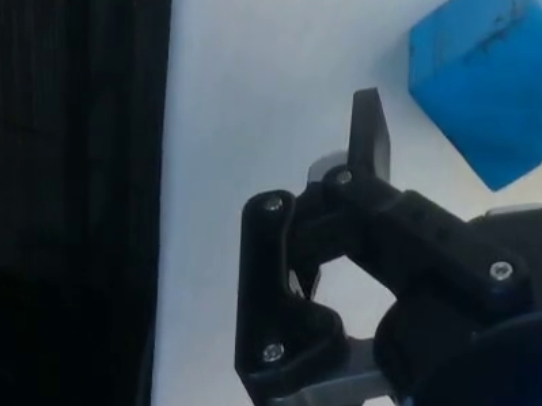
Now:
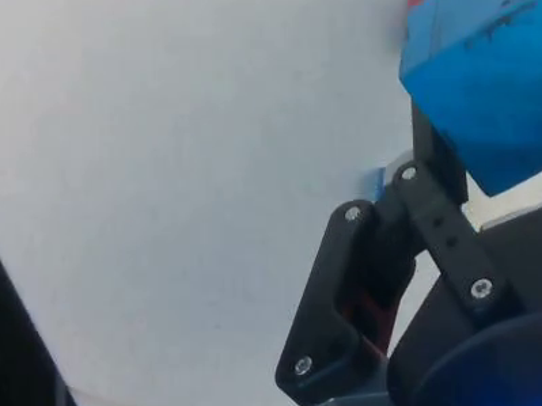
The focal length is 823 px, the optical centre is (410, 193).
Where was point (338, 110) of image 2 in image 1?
out of view
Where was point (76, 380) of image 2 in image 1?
out of view
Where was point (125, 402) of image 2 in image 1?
out of view
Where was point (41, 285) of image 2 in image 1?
out of view
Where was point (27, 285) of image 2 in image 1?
out of view
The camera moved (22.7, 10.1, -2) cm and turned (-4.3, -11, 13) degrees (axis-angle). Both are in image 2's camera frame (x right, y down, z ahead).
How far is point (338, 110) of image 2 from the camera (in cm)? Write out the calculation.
In image 1: out of view, so can't triangulate
Depth ≈ 42.0 cm
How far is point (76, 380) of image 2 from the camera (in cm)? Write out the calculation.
In image 1: out of view, so can't triangulate
Depth ≈ 56.3 cm
